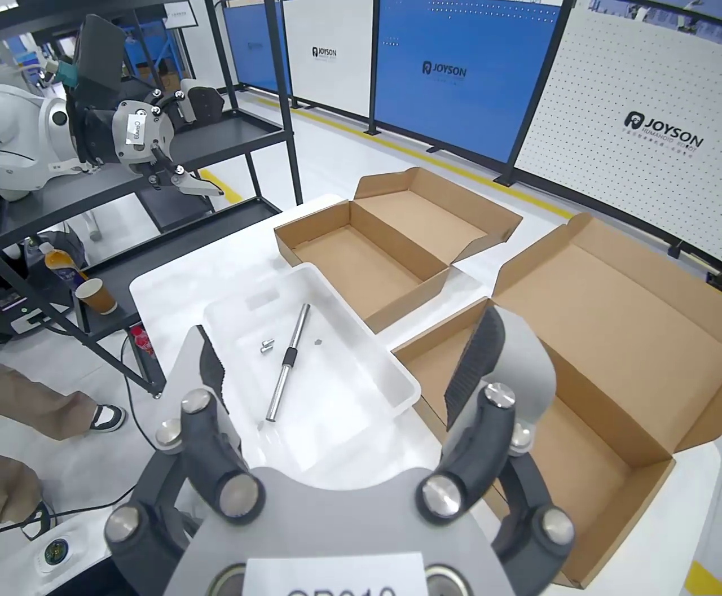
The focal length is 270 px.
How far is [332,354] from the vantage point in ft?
1.496

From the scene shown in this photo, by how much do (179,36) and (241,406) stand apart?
470.6cm

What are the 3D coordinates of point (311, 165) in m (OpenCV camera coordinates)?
(-0.359, -1.116, 2.395)

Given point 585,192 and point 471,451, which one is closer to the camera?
point 471,451

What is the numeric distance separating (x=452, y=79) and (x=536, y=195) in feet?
3.530

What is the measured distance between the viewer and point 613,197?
154.0 cm

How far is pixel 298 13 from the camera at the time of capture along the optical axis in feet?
8.805

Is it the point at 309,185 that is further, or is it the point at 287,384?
the point at 309,185

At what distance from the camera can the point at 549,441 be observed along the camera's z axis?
0.365 m

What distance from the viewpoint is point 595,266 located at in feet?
1.473

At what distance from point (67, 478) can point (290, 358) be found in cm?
116.2

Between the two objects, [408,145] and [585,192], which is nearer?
[585,192]

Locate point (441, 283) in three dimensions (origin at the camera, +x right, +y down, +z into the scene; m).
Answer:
(0.170, -0.014, 0.512)

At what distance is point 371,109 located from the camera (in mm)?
2629

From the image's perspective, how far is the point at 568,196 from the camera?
175.6 cm

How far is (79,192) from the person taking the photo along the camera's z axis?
2.189ft

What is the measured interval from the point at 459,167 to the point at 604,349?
2.267 metres

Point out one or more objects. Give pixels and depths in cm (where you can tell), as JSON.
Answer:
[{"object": "white sticker", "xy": [332, 576], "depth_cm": 4.5}, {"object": "blue panels", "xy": [445, 66], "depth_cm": 195.6}, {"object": "clear tray", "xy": [350, 406]}]
